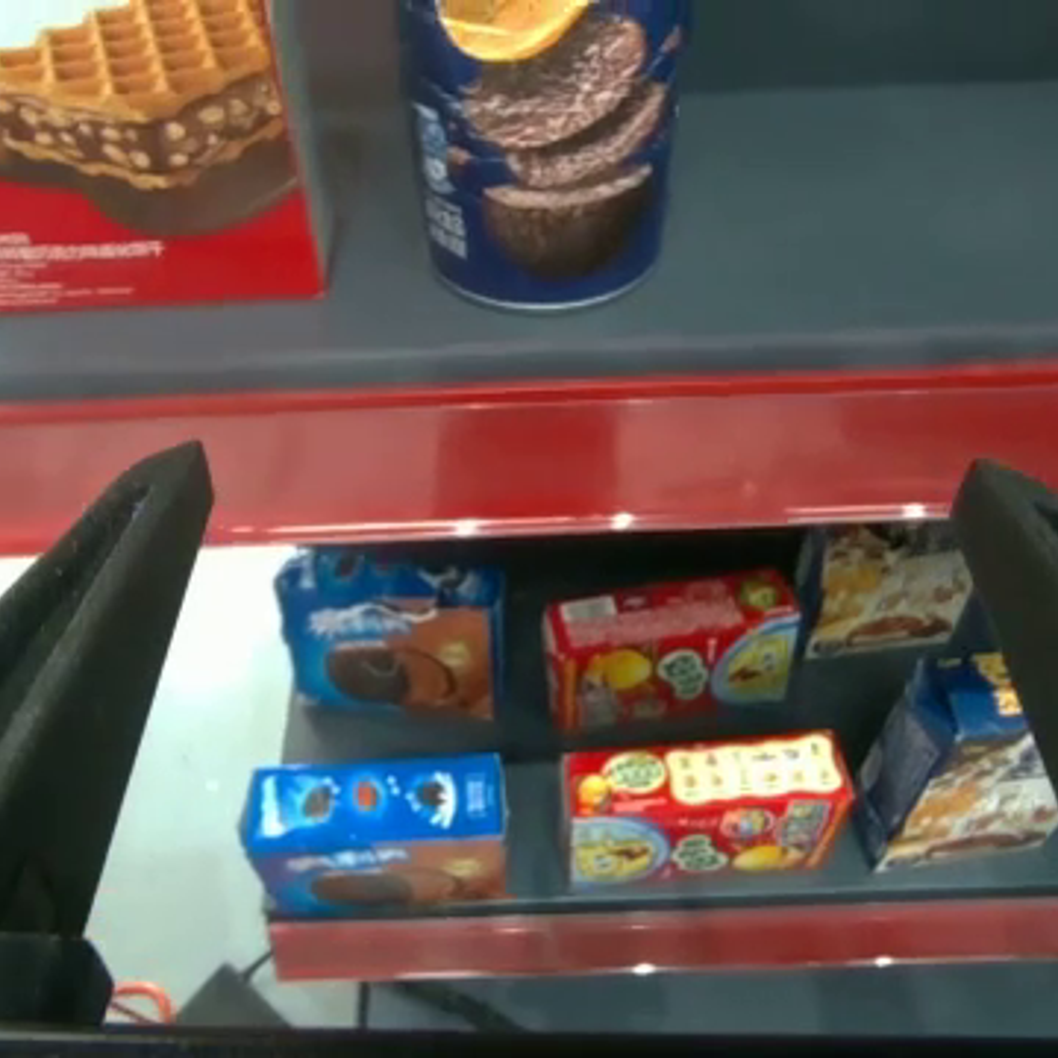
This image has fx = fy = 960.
real length of the orange box at (692, 809) - 5.4 in.
